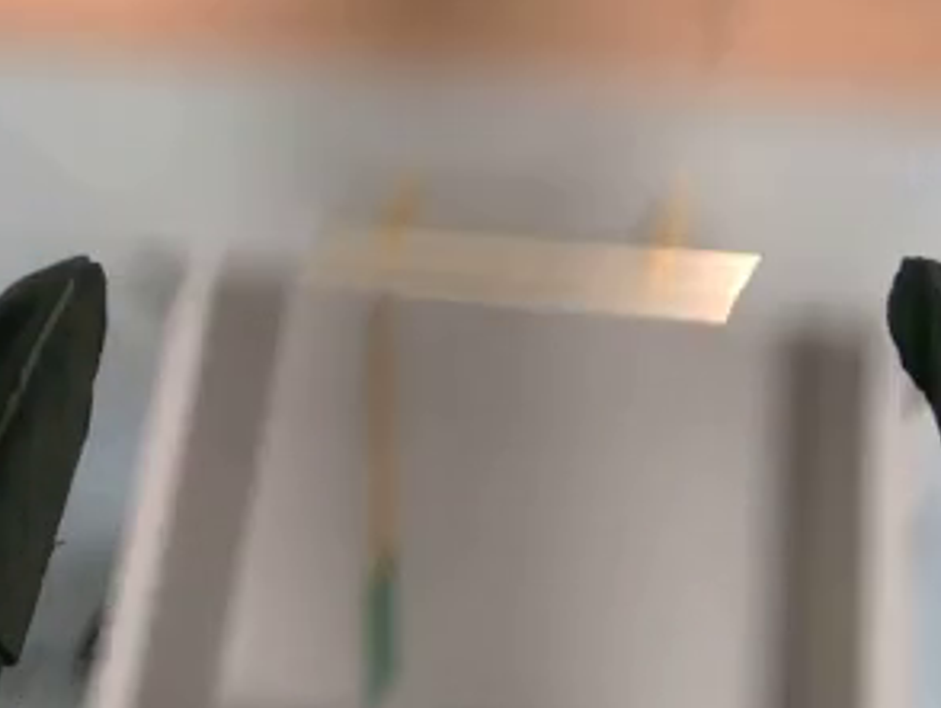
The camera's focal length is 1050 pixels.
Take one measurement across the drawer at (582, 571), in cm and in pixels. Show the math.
Actual size ≈ 34.8 cm
Edges: (118, 563), (908, 577)
Apparent size = √((908 - 118)² + (577 - 563)²) = 790 px
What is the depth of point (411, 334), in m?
0.642
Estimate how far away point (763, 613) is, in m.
0.585
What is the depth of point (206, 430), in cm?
53.8
